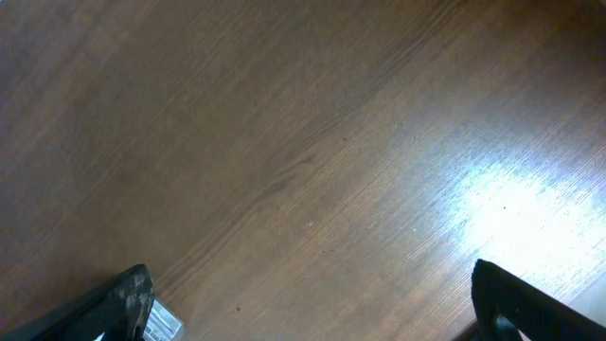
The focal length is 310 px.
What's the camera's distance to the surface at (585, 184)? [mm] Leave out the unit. 387
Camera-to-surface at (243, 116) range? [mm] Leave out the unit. 393
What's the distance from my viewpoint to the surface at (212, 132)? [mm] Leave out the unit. 395
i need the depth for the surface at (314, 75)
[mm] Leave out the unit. 386
